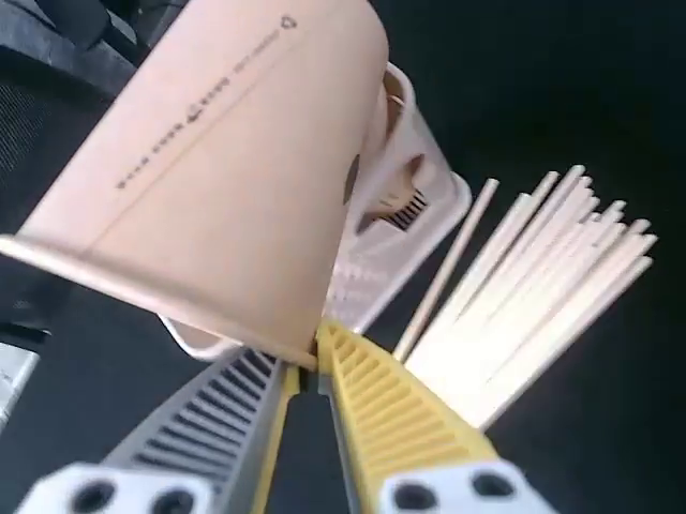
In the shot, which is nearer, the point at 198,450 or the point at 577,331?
the point at 198,450

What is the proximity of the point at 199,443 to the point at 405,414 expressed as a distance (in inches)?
1.50

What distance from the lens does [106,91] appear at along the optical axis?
610 millimetres

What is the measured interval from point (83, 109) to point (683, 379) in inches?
25.14

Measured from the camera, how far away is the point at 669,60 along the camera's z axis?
0.294 metres

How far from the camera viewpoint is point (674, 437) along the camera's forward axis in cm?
26.7

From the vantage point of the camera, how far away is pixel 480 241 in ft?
1.061

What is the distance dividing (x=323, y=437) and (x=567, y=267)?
0.201 meters

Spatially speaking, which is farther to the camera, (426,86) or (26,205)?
(26,205)

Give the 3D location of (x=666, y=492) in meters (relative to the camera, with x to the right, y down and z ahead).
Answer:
(0.184, 0.132, 0.265)

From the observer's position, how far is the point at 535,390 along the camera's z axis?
0.979 feet

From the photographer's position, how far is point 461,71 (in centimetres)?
34.7

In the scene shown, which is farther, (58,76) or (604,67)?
(58,76)

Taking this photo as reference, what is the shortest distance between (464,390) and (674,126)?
0.664 ft

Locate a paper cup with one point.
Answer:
[224,162]

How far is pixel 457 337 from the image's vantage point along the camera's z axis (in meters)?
0.318

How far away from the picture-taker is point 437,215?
31.0 centimetres

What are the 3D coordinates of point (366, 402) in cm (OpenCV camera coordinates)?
(0.7, 3.0, 9.9)
